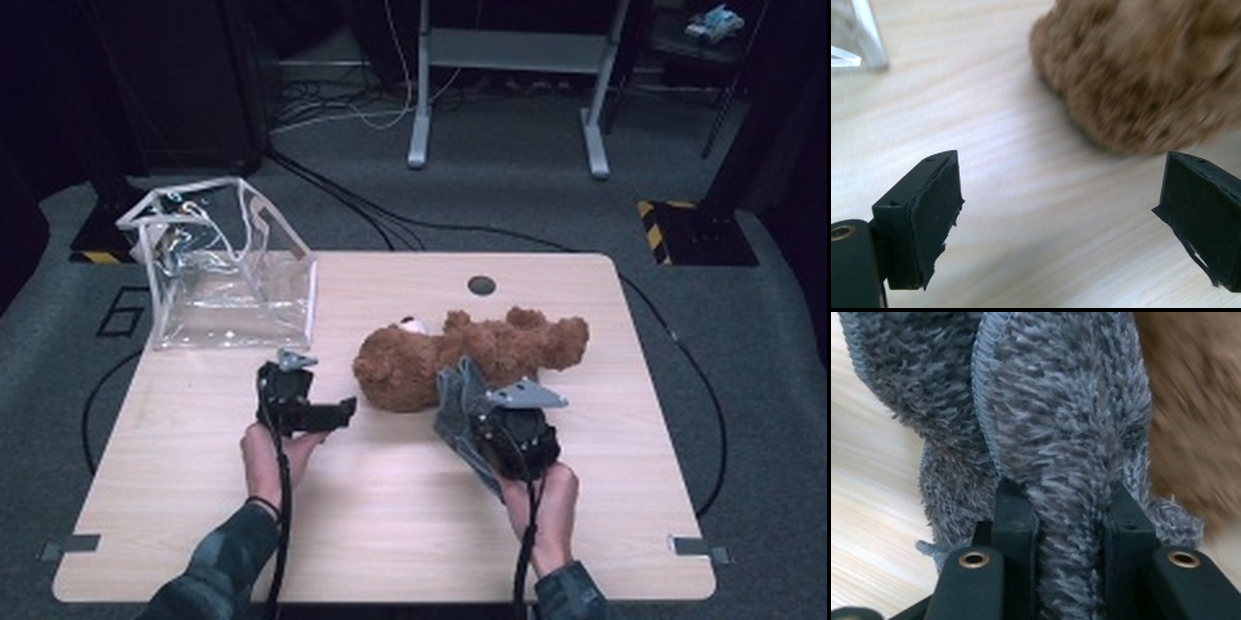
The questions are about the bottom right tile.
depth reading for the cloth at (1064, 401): 8.4 centimetres.
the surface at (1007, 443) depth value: 8.7 centimetres.
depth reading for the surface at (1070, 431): 8.5 centimetres.
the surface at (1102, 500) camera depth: 8.7 centimetres.
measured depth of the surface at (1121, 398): 9.6 centimetres.
